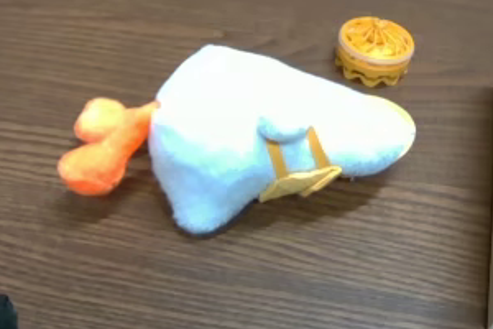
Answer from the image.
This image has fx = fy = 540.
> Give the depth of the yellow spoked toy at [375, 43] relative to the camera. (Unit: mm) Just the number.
359
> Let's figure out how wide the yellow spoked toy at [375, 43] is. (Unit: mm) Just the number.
48
